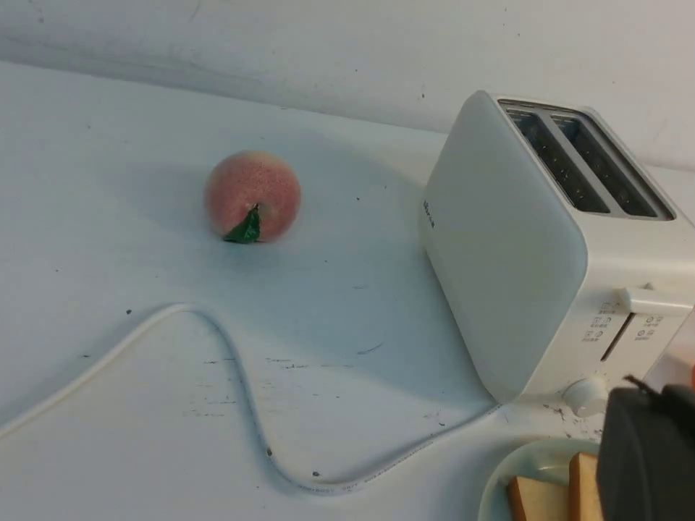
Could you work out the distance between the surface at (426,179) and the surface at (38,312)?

about 412 mm

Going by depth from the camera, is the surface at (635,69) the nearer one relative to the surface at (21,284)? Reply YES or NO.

NO

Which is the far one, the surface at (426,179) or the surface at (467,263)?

the surface at (426,179)

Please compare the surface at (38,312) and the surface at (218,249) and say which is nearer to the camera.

the surface at (38,312)

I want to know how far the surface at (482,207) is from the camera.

about 496 mm

